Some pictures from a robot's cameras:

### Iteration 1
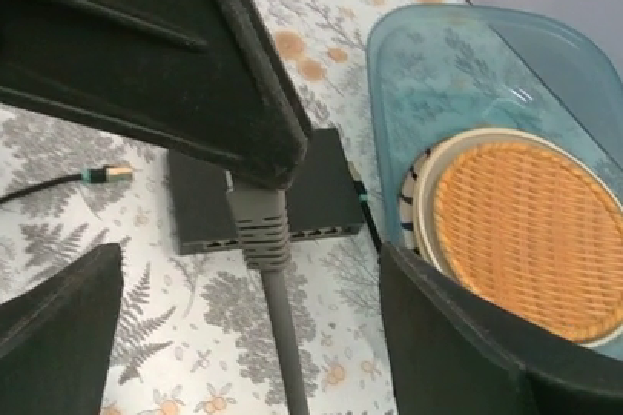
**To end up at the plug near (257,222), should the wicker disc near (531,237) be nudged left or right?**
left


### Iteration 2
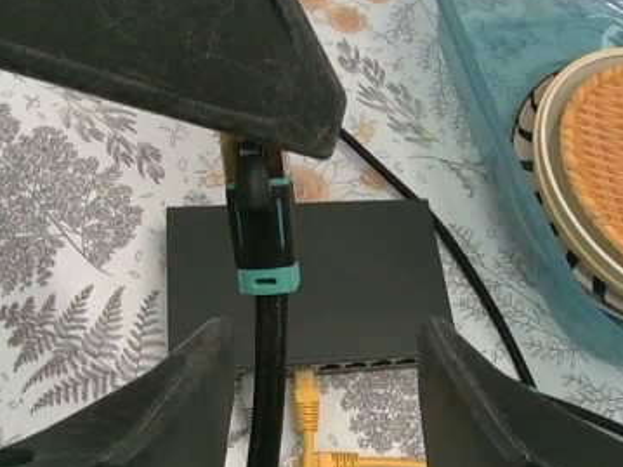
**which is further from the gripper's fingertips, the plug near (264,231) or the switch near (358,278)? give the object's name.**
switch

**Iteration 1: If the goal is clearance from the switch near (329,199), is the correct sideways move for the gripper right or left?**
left

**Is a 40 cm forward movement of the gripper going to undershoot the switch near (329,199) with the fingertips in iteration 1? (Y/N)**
N

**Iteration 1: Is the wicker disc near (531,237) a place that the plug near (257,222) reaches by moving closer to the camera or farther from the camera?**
farther

